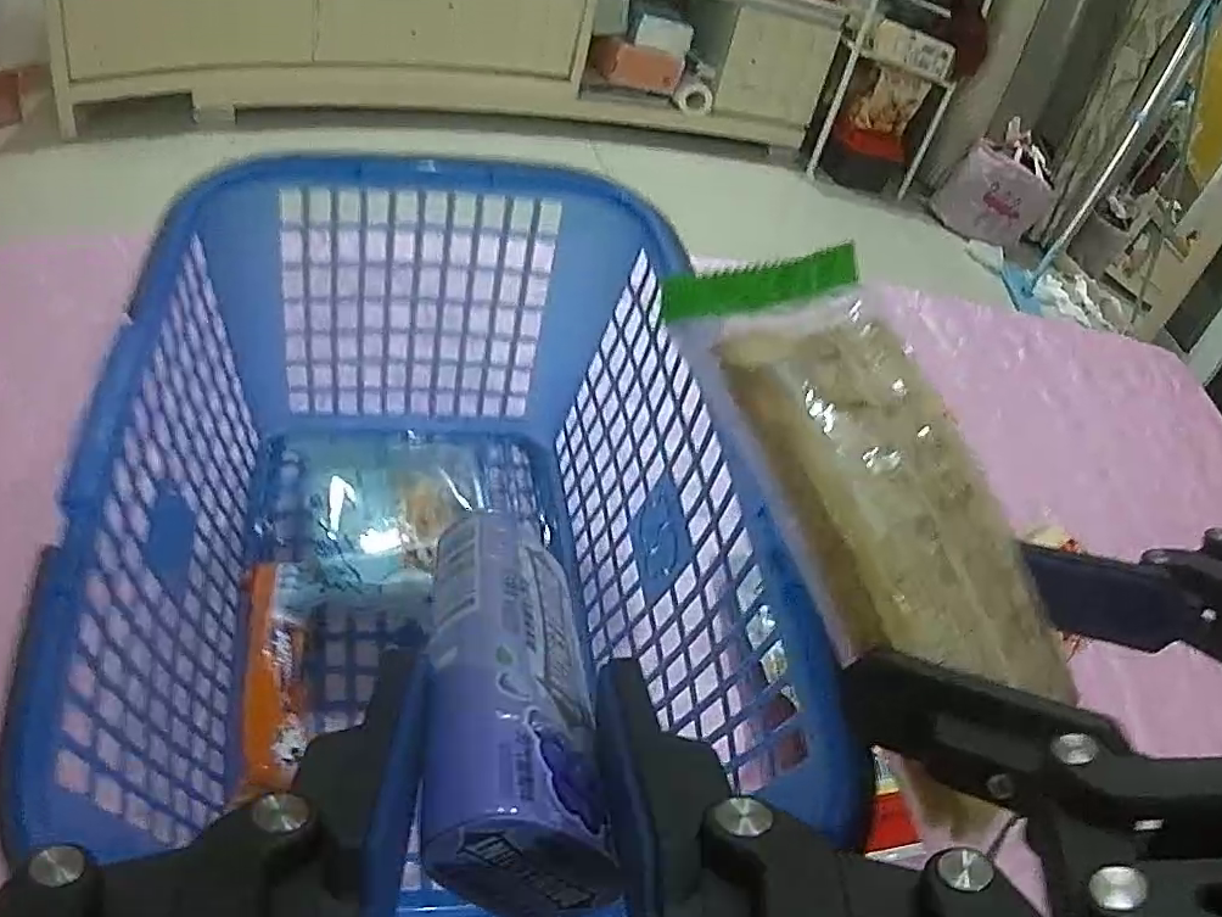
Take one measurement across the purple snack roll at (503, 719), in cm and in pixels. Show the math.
True size ≈ 2.2 cm
Edge pixels: (427, 732), (592, 706)
Size in pixels = sqrt((592 - 427)^2 + (732 - 706)^2) = 167 px
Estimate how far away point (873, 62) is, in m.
1.292
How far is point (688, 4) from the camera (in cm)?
130.1
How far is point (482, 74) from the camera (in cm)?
131.6
